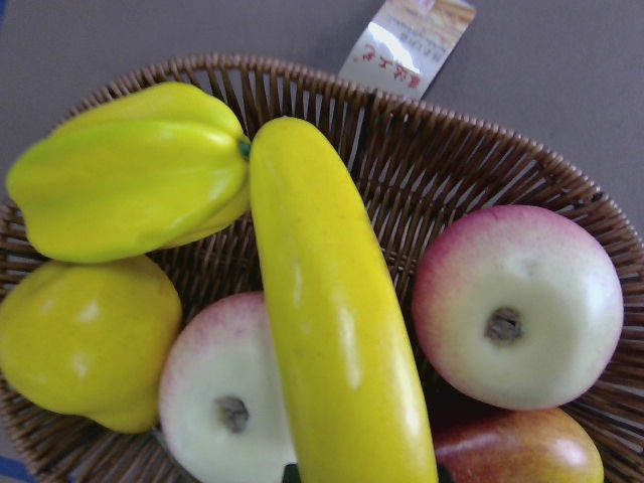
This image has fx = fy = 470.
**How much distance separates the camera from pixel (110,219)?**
0.165 m

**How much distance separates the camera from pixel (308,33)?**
0.249 m

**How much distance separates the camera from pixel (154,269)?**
0.200 m

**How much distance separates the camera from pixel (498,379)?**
0.169 m

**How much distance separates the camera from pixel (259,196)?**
0.144 m

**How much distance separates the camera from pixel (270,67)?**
0.204 m

